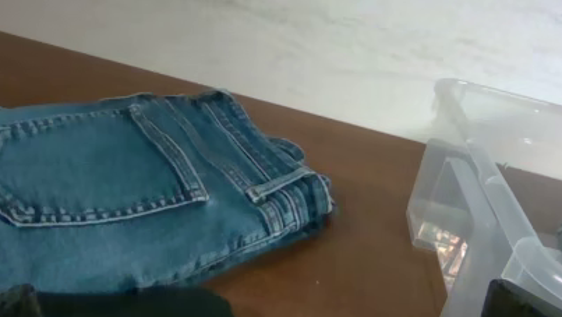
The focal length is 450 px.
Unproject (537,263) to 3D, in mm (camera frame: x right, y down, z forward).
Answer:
(121, 49, 218)

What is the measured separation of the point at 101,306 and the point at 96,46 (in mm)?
486

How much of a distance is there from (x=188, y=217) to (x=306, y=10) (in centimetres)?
35.8

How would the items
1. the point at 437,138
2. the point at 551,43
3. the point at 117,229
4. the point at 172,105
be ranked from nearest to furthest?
1. the point at 117,229
2. the point at 437,138
3. the point at 172,105
4. the point at 551,43

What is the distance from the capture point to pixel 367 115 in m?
0.623

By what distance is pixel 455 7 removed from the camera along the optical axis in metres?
0.543

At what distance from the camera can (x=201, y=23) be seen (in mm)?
601

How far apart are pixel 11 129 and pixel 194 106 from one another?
175mm

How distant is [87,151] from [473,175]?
0.279m

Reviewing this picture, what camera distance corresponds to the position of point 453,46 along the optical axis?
1.849ft

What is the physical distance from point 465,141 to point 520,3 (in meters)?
0.305

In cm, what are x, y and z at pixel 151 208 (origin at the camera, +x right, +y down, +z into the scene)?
(-8.9, 3.4, 30.8)

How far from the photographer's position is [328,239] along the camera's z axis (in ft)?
1.329

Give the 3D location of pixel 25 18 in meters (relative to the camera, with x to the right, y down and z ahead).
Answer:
(-0.372, -0.203, 0.638)

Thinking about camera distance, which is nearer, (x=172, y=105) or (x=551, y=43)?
(x=172, y=105)

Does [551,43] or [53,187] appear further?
[551,43]

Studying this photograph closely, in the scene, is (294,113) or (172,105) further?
(294,113)

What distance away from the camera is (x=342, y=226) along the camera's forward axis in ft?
1.398

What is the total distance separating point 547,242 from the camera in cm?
46.3

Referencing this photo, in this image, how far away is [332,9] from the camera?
566 mm

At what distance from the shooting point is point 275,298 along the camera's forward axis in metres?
0.334

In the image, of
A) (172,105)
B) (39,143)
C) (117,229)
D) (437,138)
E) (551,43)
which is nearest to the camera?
(117,229)

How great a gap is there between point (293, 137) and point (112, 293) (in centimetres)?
33.3
